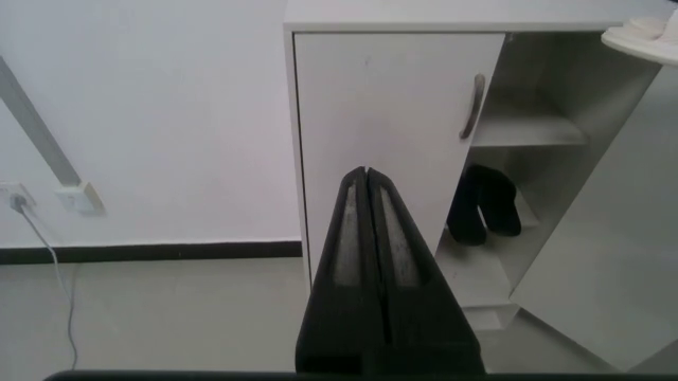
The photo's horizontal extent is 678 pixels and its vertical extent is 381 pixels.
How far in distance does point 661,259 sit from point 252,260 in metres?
1.00

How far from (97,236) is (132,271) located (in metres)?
0.15

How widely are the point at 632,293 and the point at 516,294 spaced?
0.781ft

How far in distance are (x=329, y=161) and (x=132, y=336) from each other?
833mm

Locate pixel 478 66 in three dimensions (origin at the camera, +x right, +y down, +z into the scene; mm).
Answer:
(183, -167, 447)

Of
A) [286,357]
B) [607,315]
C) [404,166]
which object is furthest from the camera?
[286,357]

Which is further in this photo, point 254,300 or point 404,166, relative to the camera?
point 254,300

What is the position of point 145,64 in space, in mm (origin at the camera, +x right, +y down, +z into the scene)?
(-397, -271, 716)

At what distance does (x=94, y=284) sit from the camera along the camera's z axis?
1.06 meters

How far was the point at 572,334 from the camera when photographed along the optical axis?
0.81m

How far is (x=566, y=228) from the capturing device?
2.266 feet

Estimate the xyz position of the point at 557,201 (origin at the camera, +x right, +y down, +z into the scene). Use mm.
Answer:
(463, 15, 723)

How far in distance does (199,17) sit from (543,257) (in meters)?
0.87

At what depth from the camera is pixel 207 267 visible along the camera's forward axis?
1.11m

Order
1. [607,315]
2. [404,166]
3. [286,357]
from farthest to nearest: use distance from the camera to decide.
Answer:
[286,357] → [607,315] → [404,166]

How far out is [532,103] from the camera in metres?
0.73

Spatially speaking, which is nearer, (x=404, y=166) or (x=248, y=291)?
(x=404, y=166)

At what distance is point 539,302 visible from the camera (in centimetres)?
83.0

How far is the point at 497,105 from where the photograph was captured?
70.6 cm

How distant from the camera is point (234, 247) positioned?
1.10 metres

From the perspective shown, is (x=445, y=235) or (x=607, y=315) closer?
(x=607, y=315)

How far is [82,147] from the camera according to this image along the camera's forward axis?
841 millimetres

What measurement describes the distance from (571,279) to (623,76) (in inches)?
16.60
